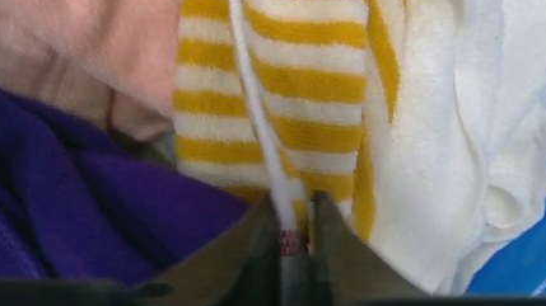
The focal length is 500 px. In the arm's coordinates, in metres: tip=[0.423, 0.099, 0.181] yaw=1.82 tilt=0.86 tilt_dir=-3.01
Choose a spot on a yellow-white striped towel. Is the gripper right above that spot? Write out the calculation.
Yellow-white striped towel: pixel (293, 10)
Where the gripper would land: (298, 198)
Error right in the image ≈ -0.003 m
Error up in the image ≈ 0.057 m
Image right, in the arm's axes = (cos(yaw), sin(yaw)) = (cos(1.82), sin(1.82)) = (-0.247, 0.969)
Image up, in the arm's axes = (-sin(yaw), cos(yaw)) = (-0.969, -0.247)
Move = error right × image right + error up × image up = -0.003 × (-0.247, 0.969) + 0.057 × (-0.969, -0.247) = (-0.054, -0.017) m
Target = tip + move = (0.423, 0.099) + (-0.054, -0.017) = (0.369, 0.082) m
Distance to move = √((-0.054)² + (-0.017)²) = 0.057 m
Lined up (within 0.02 m)? 0.057 ≥ 0.02, so no
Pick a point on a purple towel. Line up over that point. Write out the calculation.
Purple towel: pixel (28, 193)
Where the gripper would land: (298, 198)
Error right in the image ≈ -0.078 m
Error up in the image ≈ 0.002 m
Image right, in the arm's axes = (cos(yaw), sin(yaw)) = (cos(1.82), sin(1.82)) = (-0.247, 0.969)
Image up, in the arm's axes = (-sin(yaw), cos(yaw)) = (-0.969, -0.247)
Move = error right × image right + error up × image up = -0.078 × (-0.247, 0.969) + 0.002 × (-0.969, -0.247) = (0.017, -0.076) m
Target = tip + move = (0.423, 0.099) + (0.017, -0.076) = (0.440, 0.023) m
Distance to move = √(0.017² + (-0.076)²) = 0.078 m
Lined up to begin with (within 0.02 m)? 0.078 ≥ 0.02, so no
